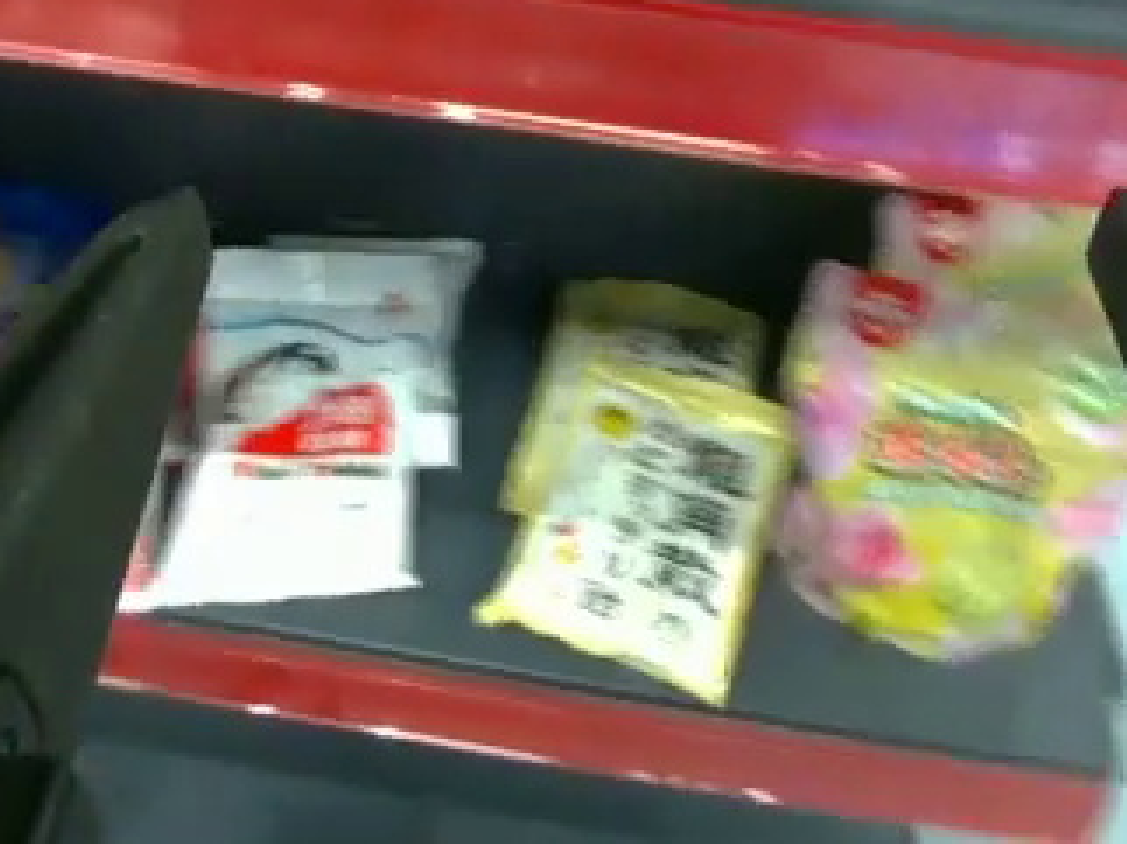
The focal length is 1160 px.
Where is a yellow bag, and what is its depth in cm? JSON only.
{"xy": [624, 583], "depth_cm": 62.9}
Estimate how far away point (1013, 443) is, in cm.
55.4
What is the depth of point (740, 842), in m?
0.946
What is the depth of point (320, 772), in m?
0.965
